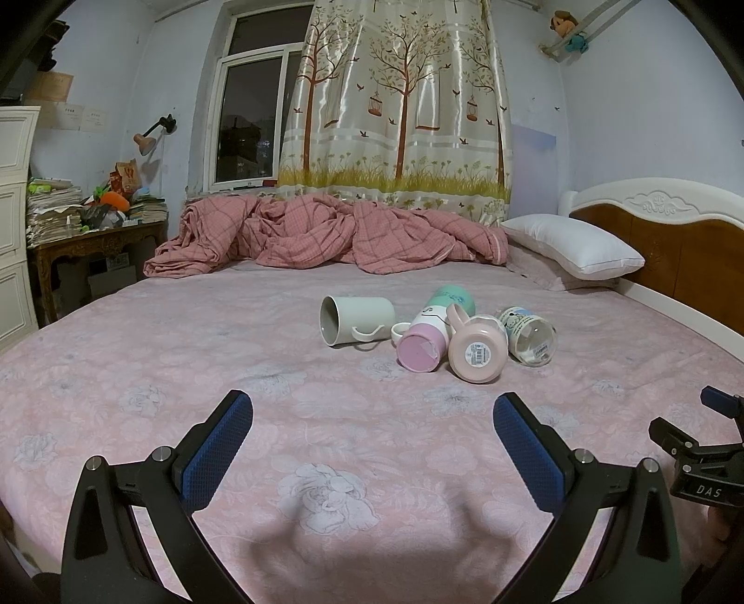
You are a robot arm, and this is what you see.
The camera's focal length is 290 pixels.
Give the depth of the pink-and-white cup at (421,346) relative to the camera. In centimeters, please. Roughly 39.0 centimeters.
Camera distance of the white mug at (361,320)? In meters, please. It's about 0.454 meters away.
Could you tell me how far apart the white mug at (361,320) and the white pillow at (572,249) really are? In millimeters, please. Approximately 848 millimeters.
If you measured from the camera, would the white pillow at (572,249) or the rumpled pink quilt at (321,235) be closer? Pretty sure it's the white pillow.
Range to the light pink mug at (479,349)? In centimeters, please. It's 35.6 centimeters away.
